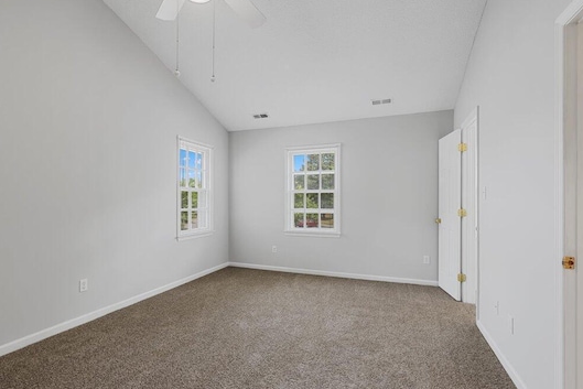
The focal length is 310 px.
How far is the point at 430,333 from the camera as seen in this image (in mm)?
2846

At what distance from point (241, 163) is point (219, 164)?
401 millimetres

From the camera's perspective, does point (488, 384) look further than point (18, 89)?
No

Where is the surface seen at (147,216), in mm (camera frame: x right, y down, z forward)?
(-1804, 279, 3762)

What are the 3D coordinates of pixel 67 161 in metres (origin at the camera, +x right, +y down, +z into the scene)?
(-2.12, -0.31, 2.84)

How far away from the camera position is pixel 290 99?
14.7 ft

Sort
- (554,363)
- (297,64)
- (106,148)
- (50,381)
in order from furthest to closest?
1. (297,64)
2. (106,148)
3. (50,381)
4. (554,363)

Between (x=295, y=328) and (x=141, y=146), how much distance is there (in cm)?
275

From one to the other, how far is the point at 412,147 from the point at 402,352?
2.92m

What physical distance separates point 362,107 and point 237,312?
127 inches

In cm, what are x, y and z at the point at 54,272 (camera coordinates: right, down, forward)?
(-216, 72, 271)

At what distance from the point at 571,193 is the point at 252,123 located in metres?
4.34

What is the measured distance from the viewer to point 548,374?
1.66 metres

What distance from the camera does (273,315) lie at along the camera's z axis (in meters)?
3.25

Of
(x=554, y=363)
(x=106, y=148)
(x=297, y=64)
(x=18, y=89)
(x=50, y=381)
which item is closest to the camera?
(x=554, y=363)

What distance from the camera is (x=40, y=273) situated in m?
2.60

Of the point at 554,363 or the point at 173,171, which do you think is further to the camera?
the point at 173,171

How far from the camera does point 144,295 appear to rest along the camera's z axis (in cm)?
369

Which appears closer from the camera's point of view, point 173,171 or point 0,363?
point 0,363

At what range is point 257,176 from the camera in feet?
17.4

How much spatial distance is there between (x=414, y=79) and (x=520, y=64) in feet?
6.21

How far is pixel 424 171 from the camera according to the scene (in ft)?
14.6

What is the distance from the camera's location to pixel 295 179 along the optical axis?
5252mm
